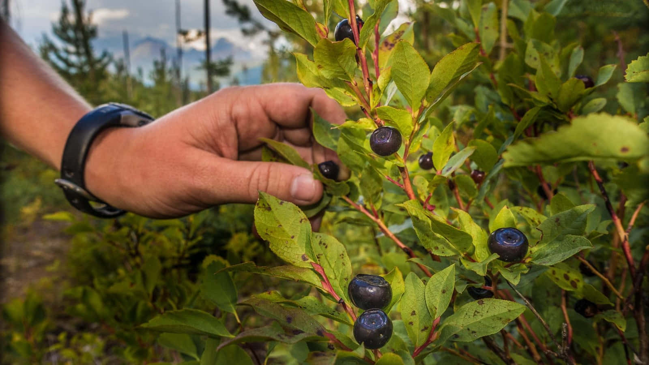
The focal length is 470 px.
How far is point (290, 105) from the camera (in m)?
0.237
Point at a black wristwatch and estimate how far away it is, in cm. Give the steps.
Pixel: (82, 151)
Edges: (74, 207), (113, 102)
Apparent span = √((113 − 74)² + (207 − 102)²) = 112 px
True span ≈ 6.0 cm
Distance from the camera = focal length × true span ÷ apparent span = 470 × 6.0 ÷ 112 = 25.2 cm
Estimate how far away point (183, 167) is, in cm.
22.4
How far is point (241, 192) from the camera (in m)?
0.213
